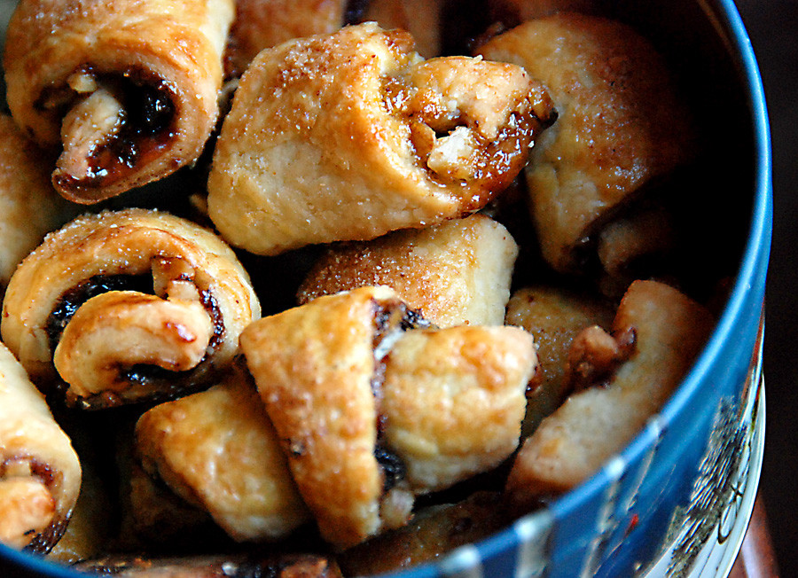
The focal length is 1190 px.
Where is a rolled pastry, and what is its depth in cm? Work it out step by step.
Position in the image: (364, 140)
Edges: (210, 175), (548, 103)
Size in pixels = √((548 − 210)² + (175 − 103)²) = 346 px
Actual size ≈ 5.2 cm
Depth = focal length × actual size / size in pixels = 1190 × 5.2 / 346 = 17.9 cm
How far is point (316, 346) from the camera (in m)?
0.155
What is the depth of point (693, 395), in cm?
13.9
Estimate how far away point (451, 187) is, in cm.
17.7
